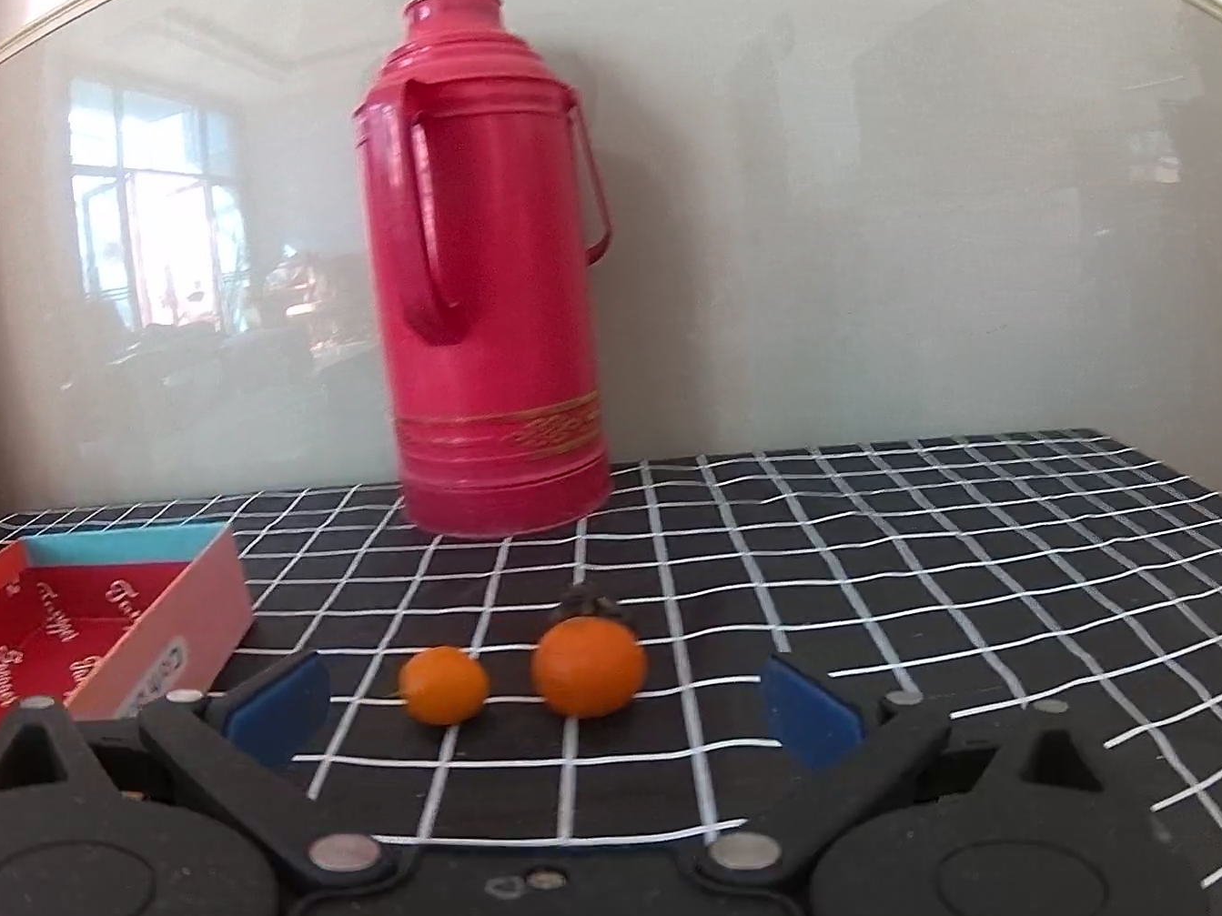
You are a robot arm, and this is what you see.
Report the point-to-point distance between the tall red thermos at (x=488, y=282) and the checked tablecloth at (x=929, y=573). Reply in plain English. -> Around 287 millimetres, point to point.
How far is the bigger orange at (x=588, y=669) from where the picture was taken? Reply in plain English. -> The depth is 234 millimetres.
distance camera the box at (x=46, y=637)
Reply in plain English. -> Approximately 314 millimetres.
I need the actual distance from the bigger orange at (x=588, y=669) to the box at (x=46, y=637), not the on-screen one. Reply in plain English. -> Close to 322 millimetres.
